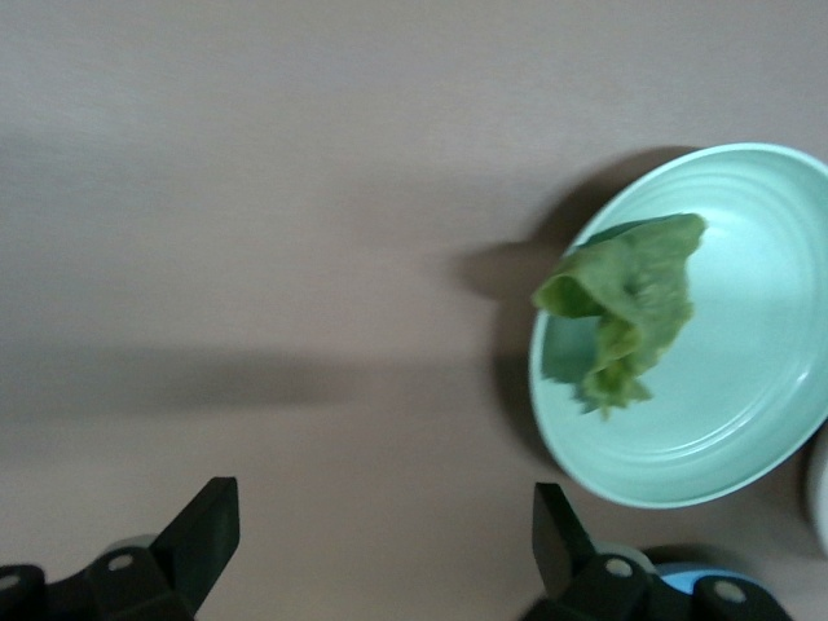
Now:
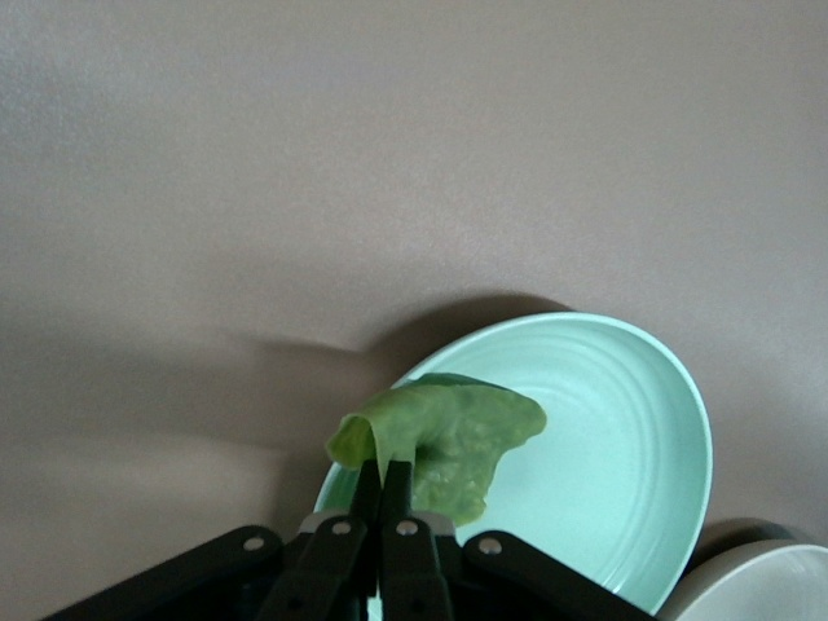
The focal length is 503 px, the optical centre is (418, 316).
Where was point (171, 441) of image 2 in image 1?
[417, 327]
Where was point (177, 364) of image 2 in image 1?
[408, 271]
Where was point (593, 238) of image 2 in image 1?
[714, 78]
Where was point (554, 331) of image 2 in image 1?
[693, 171]
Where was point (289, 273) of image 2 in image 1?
[468, 183]
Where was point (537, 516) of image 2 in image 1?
[708, 334]
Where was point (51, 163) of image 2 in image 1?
[299, 151]
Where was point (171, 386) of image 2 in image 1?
[408, 288]
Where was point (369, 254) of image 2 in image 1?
[524, 151]
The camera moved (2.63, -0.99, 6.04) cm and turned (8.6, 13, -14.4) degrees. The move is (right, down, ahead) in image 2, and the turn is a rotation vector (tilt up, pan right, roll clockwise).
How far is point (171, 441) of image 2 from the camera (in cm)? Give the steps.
Match in image 1: (417, 327)
Lens distortion: small
Corrected for the turn = (417, 327) rotated by (-8.6, -13, 14.4) degrees = (288, 389)
Shift in x = 288 - 171 = 117 px
Pixels from centre = 288 - 418 = -130 px
Depth = (focal length * move right - pixels from centre * move ahead) / shift = (503 * 2.63 - (-130) * 6.04) / 117 = (1322.89 - (-785.2)) / 117 = 2108.09 / 117 = 18.0 cm
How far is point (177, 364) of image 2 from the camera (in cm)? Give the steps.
Match in image 1: (408, 271)
Lens distortion: small
Corrected for the turn = (408, 271) rotated by (-8.6, -13, 14.4) degrees = (295, 330)
Shift in x = 295 - 177 = 118 px
Pixels from centre = 295 - 418 = -123 px
Depth = (focal length * move right - pixels from centre * move ahead) / shift = (503 * 2.63 - (-123) * 6.04) / 118 = (1322.89 - (-742.92)) / 118 = 2065.81 / 118 = 17.5 cm
